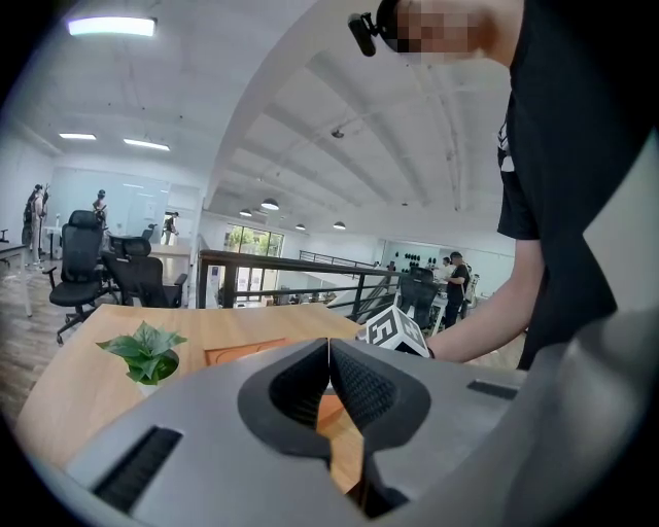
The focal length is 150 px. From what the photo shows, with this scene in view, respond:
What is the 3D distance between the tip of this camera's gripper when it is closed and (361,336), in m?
0.152

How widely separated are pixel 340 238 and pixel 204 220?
559.3 centimetres

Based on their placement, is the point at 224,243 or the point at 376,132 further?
the point at 224,243

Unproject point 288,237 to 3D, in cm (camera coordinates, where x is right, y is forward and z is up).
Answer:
(-175.3, 643.9, 113.8)

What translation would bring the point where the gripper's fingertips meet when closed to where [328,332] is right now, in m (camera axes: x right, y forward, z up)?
(-0.013, 0.605, -0.280)

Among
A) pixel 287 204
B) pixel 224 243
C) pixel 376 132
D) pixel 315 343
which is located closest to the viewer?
pixel 315 343

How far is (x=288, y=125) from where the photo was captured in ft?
8.418

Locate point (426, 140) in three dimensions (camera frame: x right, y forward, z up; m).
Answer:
(1.921, 2.316, 2.463)

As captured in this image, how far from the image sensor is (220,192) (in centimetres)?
524.7

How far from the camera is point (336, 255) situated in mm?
6450

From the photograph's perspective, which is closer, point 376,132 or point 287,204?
point 376,132

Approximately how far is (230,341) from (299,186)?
5.979m

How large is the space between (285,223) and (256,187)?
1.868 meters

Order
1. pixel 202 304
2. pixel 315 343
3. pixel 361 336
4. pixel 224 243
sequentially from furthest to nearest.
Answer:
pixel 224 243, pixel 202 304, pixel 361 336, pixel 315 343

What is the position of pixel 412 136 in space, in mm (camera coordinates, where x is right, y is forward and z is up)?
(1628, 2358, 2535)

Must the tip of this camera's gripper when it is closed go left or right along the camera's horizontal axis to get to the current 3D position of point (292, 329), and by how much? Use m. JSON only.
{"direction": "left", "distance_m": 0.178}

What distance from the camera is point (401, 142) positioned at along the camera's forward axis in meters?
2.661

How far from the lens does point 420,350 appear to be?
0.178m

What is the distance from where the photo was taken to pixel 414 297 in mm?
1949

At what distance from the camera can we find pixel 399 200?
224.16 inches

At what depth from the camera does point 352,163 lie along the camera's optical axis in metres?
3.977

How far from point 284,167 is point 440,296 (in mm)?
5020

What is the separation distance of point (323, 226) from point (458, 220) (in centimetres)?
522.2

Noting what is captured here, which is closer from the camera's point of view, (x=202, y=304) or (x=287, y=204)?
(x=202, y=304)

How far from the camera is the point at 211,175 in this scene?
226.1 centimetres

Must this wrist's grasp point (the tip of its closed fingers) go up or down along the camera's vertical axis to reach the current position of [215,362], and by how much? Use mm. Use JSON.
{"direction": "down", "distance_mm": 174}

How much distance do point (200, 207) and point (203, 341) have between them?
538.7 cm
